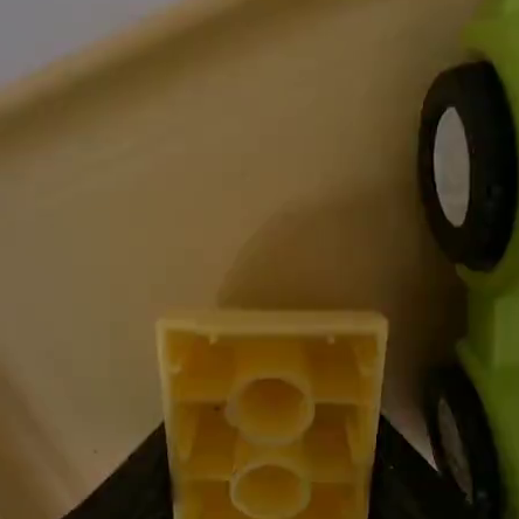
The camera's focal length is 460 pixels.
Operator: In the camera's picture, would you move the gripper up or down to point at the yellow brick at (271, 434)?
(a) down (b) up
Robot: (b)
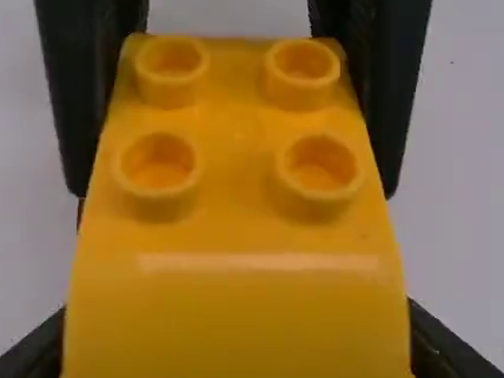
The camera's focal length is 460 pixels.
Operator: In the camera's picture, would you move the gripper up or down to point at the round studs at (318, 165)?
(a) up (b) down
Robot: (a)
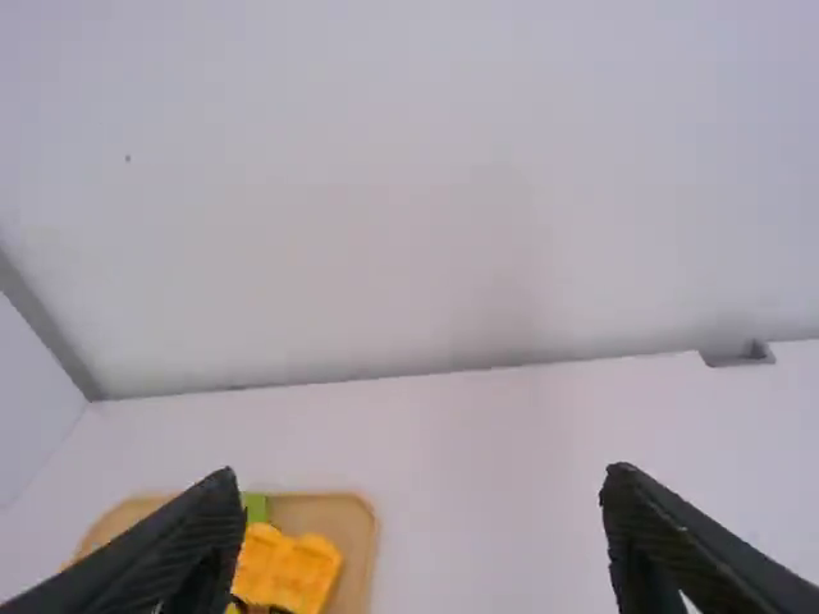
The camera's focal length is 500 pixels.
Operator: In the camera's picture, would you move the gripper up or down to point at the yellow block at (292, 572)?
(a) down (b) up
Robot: (a)
